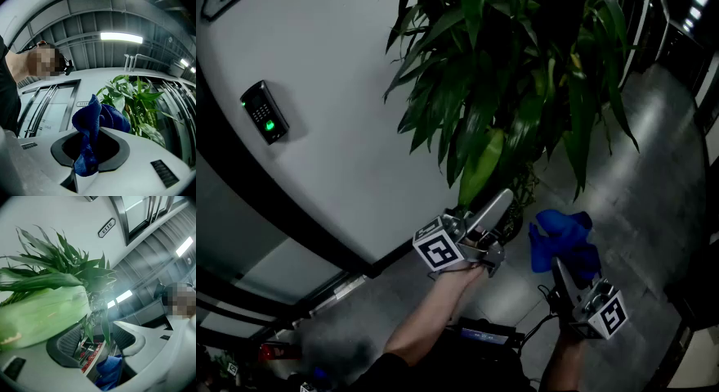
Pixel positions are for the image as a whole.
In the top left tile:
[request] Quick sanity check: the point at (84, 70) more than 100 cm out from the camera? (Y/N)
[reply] Y
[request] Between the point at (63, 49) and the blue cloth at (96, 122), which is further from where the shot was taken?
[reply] It would be the point at (63, 49).
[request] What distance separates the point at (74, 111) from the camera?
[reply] 91.8 cm.
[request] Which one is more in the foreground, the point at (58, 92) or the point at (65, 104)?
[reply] Closer: the point at (65, 104)
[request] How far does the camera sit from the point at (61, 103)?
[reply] 113.4 cm from the camera.
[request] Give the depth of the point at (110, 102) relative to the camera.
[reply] Roughly 50.0 cm from the viewpoint.
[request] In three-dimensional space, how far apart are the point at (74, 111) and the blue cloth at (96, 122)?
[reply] approx 94.0 cm
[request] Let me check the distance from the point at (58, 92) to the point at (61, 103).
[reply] 49.5 cm
